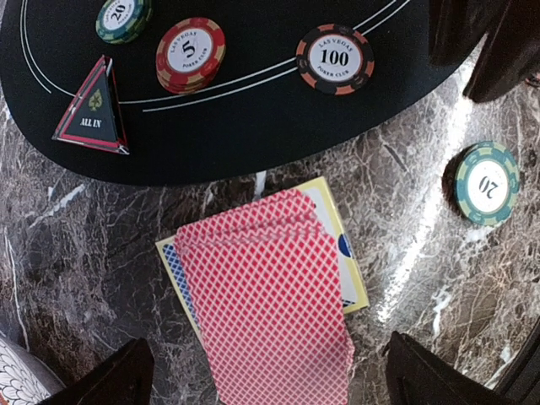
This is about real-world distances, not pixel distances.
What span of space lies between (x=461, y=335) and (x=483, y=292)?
29 millimetres

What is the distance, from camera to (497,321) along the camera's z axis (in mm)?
126

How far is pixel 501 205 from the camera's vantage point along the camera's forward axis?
0.11 m

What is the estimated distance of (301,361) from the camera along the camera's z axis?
0.11 m

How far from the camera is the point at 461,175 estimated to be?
0.387 ft

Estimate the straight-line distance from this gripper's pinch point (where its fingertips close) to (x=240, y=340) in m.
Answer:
0.03

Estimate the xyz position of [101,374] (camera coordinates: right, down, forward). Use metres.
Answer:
(-0.046, 0.048, 0.064)

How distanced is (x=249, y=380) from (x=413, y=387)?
0.08m

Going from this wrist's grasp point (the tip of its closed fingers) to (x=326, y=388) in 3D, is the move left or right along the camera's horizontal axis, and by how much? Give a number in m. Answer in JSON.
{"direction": "right", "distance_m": 0.027}

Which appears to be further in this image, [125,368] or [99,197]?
[99,197]

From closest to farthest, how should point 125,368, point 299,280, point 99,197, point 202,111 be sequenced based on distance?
point 125,368
point 299,280
point 202,111
point 99,197

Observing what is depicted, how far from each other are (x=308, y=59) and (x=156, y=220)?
122mm

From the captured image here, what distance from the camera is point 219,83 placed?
0.14 metres

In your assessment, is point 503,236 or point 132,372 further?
point 503,236

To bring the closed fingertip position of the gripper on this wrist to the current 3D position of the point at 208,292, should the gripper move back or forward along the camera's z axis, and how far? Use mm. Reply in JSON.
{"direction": "forward", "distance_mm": 28}

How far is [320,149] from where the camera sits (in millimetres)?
138

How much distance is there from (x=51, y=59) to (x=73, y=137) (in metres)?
0.09

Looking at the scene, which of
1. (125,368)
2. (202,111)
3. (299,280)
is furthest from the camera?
(202,111)

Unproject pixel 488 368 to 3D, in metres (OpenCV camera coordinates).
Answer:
(0.149, 0.108, 0.128)

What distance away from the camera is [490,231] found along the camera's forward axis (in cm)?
12.5

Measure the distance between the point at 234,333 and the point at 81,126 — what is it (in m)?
0.16

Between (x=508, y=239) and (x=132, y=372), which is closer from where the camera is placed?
(x=132, y=372)

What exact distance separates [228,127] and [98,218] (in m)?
0.11

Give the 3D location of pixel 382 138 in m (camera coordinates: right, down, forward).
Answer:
(0.060, -0.032, 0.134)

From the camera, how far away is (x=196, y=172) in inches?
5.98

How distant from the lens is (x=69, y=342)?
0.19 meters

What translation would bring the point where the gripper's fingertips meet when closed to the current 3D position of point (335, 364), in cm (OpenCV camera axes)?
(2.9, 1.6, 1.9)
